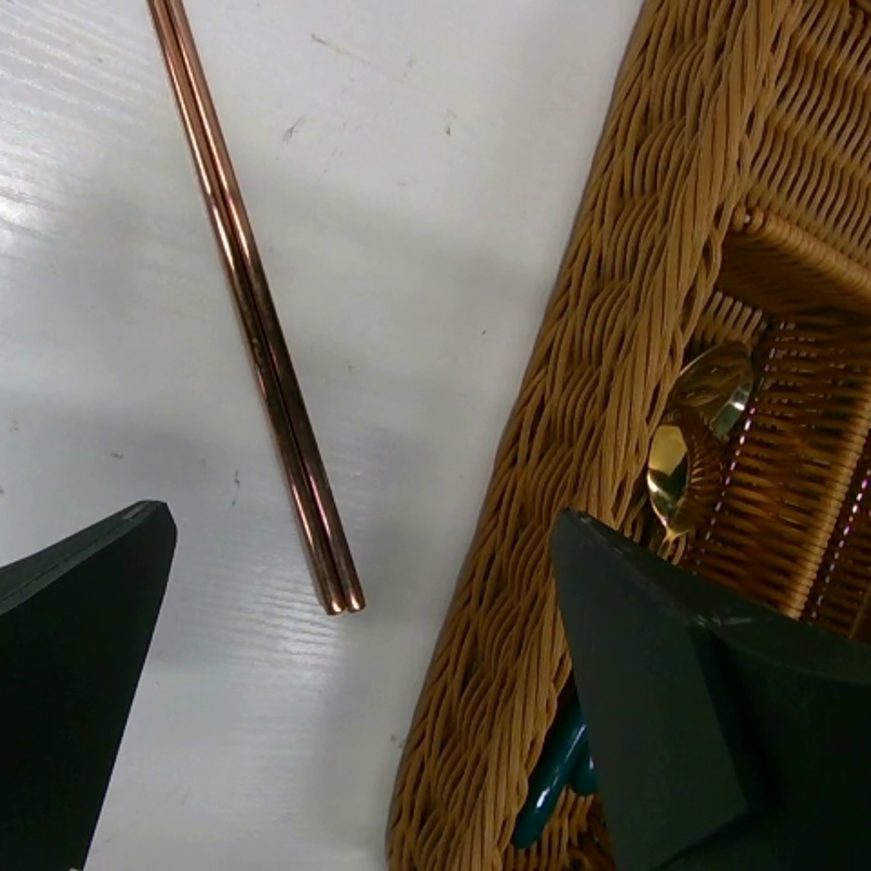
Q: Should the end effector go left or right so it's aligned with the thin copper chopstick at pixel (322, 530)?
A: left
